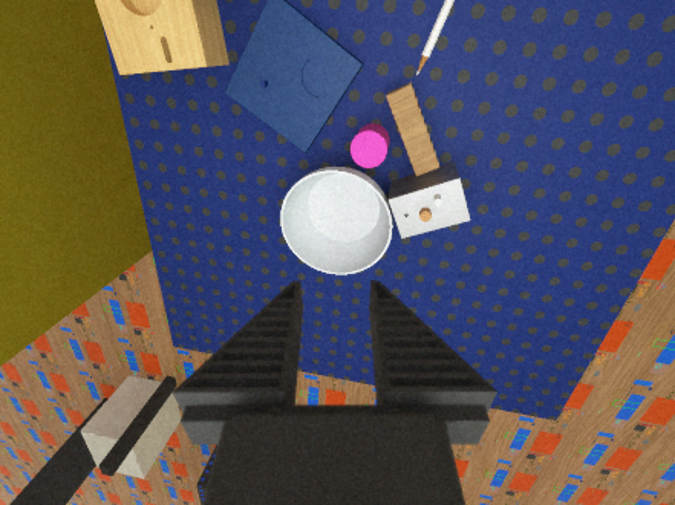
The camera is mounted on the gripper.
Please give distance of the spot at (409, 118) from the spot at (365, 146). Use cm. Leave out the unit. 5.6
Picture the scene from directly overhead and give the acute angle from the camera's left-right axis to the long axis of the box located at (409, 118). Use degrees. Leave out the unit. 64
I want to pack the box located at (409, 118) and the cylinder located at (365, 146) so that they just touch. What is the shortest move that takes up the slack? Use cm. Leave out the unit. 1.6
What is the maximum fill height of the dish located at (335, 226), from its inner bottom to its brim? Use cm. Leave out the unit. 5.7
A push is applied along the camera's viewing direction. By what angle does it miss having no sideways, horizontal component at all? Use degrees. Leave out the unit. 31
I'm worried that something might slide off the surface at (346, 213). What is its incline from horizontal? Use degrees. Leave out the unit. 0
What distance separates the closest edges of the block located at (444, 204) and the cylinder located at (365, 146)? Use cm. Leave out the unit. 3.5
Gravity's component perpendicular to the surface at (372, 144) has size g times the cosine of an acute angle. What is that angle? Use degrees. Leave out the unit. 1
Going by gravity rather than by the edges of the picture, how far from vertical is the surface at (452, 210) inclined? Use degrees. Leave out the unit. 90
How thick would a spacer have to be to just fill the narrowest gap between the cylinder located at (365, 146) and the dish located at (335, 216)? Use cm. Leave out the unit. 0.9
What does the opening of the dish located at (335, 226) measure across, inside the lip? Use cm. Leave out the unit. 13.4
